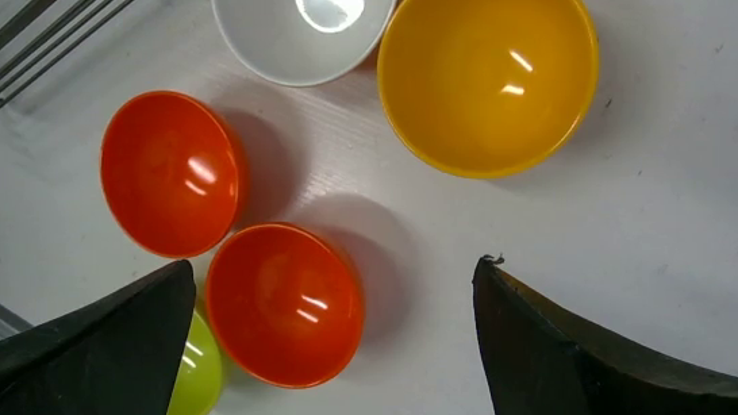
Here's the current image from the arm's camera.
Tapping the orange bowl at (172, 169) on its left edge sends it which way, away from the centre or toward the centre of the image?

toward the centre

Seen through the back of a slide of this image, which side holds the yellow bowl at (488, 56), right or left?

left

